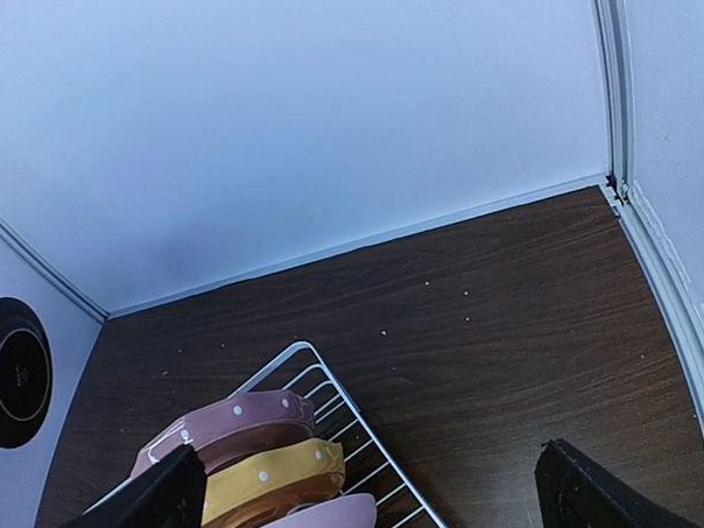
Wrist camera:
which nearer the spot at (127, 469) vs the spot at (387, 62)	spot at (387, 62)
depth at the spot at (553, 502) (cm)	8
the spot at (675, 185) z distance from camera (cm)	34
distance camera to the spot at (332, 427) (cm)	43
the spot at (675, 185) to the spot at (361, 264) dist (cm)	44
the spot at (361, 264) distance to camera (cm)	59
depth of the spot at (600, 182) (cm)	48
